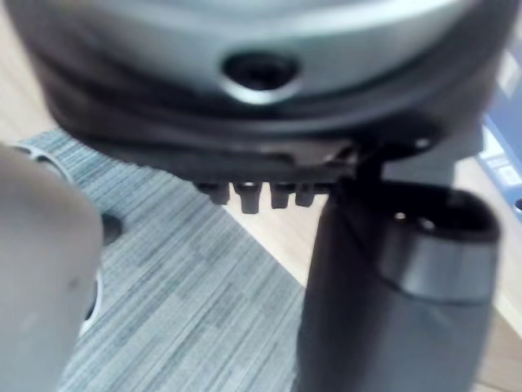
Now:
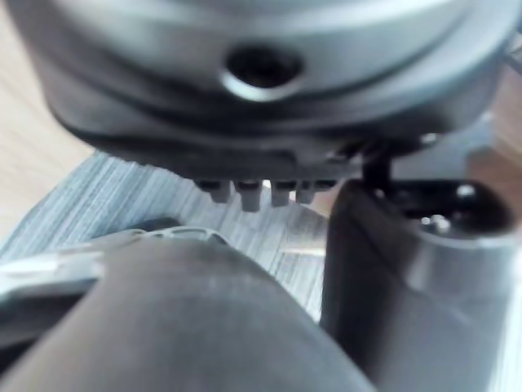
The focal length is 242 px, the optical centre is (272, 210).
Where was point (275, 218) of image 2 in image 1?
[228, 250]
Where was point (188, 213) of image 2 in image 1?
[137, 218]
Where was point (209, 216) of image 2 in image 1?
[158, 227]
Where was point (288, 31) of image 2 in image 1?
moved
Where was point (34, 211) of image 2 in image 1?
out of view
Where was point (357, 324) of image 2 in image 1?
on the gripper
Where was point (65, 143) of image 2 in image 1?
[29, 107]
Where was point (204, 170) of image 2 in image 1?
on the gripper
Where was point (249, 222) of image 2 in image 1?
[200, 247]
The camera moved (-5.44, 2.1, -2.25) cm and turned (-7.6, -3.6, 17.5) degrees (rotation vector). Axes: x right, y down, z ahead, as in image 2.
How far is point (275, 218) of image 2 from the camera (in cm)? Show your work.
Same point in image 1: (228, 250)
Lens distortion: small
Without the rotation = (228, 250) rotated by (7.6, 3.6, -17.5) degrees = (253, 227)
Shift in x = 253 - 275 = -22 px
Pixels from centre = 253 - 272 = -19 px
Depth = (focal length * move right - pixels from centre * move ahead) / shift = (242 * (-5.44) - (-19) * (-2.25)) / (-22) = (-1316.48 - 42.75) / (-22) = -1359.23 / (-22) = 61.8 cm
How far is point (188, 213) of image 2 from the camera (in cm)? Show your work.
Same point in image 1: (137, 218)
Lens distortion: small
Without the rotation = (137, 218) rotated by (7.6, 3.6, -17.5) degrees = (160, 223)
Shift in x = 160 - 188 = -28 px
Pixels from centre = 160 - 272 = -112 px
Depth = (focal length * move right - pixels from centre * move ahead) / shift = (242 * (-5.44) - (-112) * (-2.25)) / (-28) = (-1316.48 - 252) / (-28) = -1568.48 / (-28) = 56.0 cm
